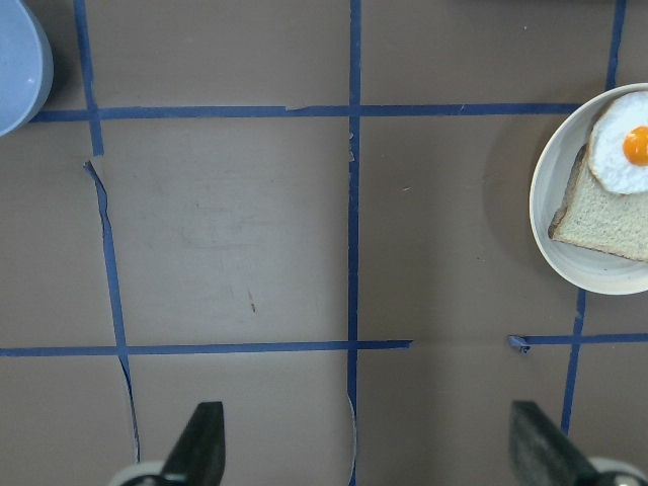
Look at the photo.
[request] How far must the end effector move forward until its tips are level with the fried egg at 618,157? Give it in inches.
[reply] Roughly 11.1 in
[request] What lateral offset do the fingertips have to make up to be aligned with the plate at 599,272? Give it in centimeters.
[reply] Right by 26.0 cm
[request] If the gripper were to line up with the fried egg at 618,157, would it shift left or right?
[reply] Right
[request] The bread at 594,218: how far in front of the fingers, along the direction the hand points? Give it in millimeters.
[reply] Roughly 298 mm
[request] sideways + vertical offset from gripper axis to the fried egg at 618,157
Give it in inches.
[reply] Right by 9.9 in and up by 4.2 in
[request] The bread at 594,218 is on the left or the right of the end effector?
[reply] Right
